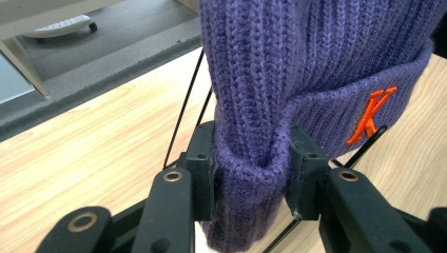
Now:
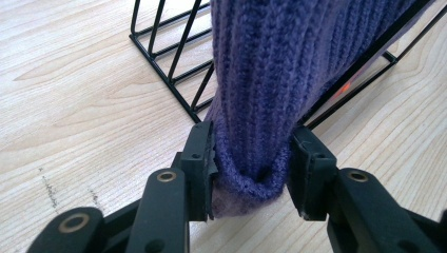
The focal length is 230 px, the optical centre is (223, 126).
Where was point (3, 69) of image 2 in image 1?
[86, 200]
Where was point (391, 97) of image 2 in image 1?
hidden
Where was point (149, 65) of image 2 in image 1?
hidden
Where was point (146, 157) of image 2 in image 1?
out of view
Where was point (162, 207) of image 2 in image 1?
on the gripper
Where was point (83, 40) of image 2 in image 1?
[133, 173]
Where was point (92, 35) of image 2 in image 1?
[138, 168]
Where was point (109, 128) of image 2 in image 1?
hidden
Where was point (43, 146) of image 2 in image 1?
out of view
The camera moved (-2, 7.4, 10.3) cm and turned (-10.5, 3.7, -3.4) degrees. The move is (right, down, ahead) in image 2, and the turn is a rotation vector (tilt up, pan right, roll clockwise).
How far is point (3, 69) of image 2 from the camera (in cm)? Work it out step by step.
Match in image 1: (86, 200)
Lens distortion: small
Corrected for the turn = (86, 200) rotated by (10.5, -3.7, 3.4) degrees = (68, 149)
Parallax in y = 149 - 69 = 80 px
Pixels from centre = 149 - 126 = 23 px
Depth = (focal length × move down - pixels from centre × move ahead) / parallax = (230 × 7.4 - 23 × 10.3) / 80 = (1702 - 236.9) / 80 = 1465.1 / 80 = 18.3 cm
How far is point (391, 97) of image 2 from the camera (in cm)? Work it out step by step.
Match in image 1: hidden, so can't triangulate
Estimated depth ≈ 19.7 cm
